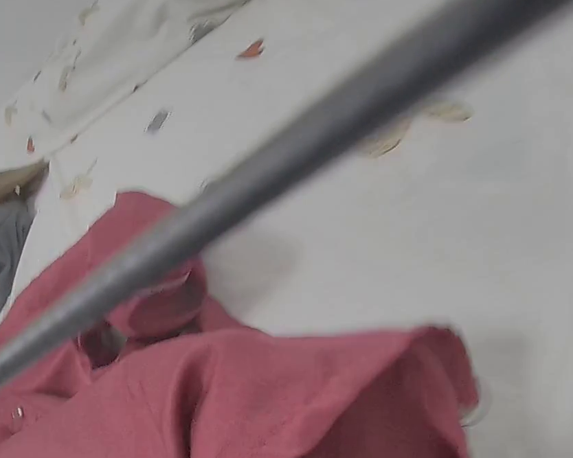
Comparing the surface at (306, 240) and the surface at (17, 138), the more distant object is the surface at (17, 138).
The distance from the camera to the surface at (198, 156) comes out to 344mm.
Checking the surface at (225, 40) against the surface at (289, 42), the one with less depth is the surface at (289, 42).
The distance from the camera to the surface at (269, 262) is 243mm.
